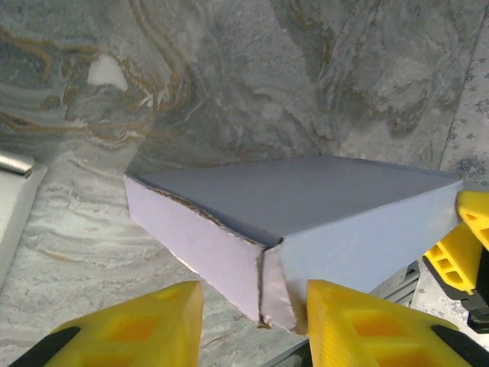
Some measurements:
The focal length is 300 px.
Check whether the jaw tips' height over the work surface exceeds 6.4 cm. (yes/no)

yes

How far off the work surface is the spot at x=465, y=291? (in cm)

15.3

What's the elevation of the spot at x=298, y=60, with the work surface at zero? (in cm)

0.0

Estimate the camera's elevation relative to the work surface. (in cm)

19.1

